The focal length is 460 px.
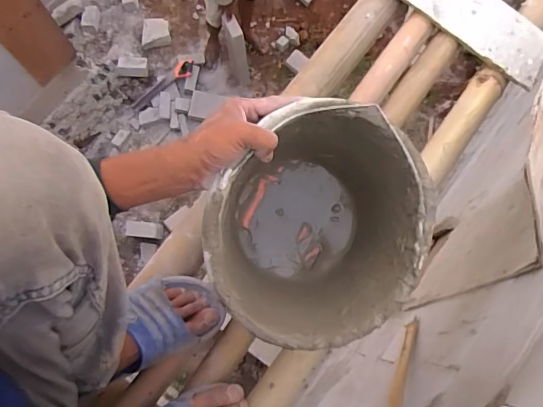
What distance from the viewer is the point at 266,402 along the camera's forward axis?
680 millimetres

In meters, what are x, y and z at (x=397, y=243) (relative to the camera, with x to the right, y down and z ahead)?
(0.158, 0.050, 0.571)

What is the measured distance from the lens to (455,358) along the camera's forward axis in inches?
33.78

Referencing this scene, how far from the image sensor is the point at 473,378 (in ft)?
2.426

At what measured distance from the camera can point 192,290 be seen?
27.55 inches

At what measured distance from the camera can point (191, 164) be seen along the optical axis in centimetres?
48.2

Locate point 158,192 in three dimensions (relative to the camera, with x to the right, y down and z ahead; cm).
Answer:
(-12.5, -1.2, 50.2)

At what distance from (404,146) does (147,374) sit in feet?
1.661

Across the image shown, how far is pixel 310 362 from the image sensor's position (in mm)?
710

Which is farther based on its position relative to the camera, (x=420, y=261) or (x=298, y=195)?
(x=298, y=195)

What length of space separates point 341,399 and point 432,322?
0.565 metres

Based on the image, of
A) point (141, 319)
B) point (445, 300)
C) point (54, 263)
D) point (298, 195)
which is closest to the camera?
point (54, 263)

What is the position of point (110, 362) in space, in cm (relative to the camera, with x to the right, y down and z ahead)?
(-19.3, 19.0, 54.6)

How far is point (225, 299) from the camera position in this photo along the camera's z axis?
504 millimetres

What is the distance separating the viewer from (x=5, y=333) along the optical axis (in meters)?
0.308

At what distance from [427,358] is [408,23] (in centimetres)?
68.5

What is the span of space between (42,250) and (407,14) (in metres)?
0.776

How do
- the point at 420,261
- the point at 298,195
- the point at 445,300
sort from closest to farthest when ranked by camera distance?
the point at 420,261 < the point at 298,195 < the point at 445,300

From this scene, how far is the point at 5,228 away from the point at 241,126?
268mm

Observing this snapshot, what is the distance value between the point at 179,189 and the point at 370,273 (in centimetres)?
27.1

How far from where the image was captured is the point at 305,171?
713 millimetres

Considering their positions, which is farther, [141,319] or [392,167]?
[141,319]

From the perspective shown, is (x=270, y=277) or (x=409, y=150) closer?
(x=409, y=150)
